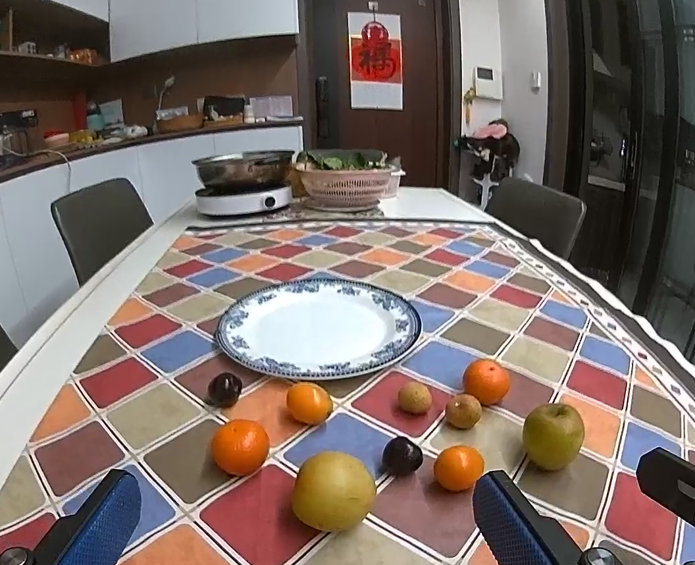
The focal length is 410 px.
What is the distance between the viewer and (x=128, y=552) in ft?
0.58

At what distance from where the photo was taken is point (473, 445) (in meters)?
0.28

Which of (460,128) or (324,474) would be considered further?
(460,128)

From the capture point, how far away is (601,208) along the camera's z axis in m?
1.97

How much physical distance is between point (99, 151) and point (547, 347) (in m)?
1.81

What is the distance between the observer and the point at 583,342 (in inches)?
17.02

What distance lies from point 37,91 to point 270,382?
2094mm

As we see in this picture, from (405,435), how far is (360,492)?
0.10 meters

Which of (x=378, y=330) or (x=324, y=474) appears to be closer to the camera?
(x=324, y=474)

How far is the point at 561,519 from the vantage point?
209mm

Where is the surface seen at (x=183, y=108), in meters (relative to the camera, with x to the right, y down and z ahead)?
(-0.912, -1.061, 2.094)

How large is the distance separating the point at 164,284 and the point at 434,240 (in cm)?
49.6

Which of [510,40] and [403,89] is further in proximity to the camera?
[403,89]

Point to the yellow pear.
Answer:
(335, 491)

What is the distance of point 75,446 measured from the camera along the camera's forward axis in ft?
0.84

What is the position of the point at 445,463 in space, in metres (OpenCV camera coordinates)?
(0.065, 0.112, 0.233)

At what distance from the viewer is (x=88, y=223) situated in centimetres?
85.6

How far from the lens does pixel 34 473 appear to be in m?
0.22
